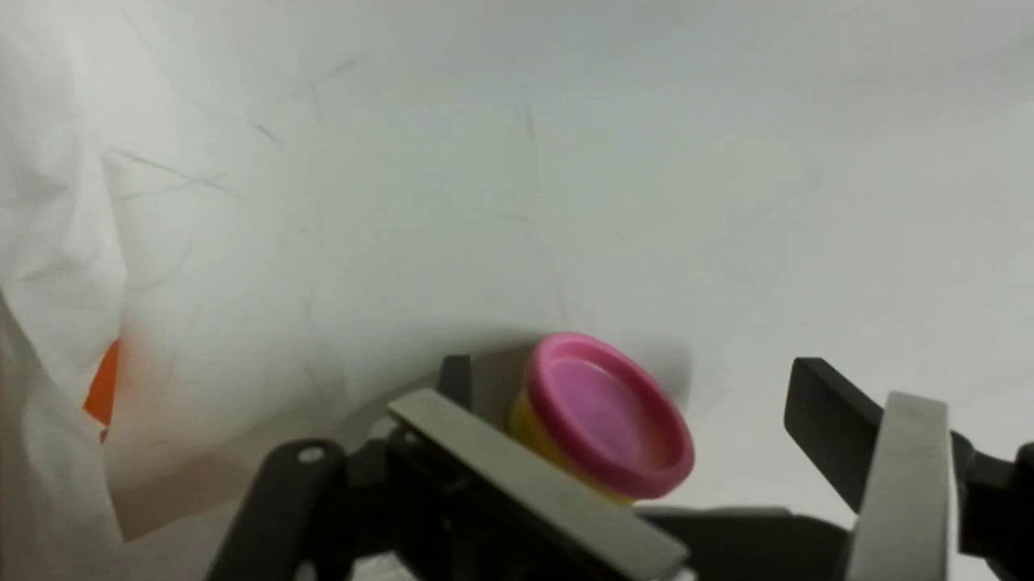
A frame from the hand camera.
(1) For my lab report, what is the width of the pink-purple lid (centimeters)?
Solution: 5
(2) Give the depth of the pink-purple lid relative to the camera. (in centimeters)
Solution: 17
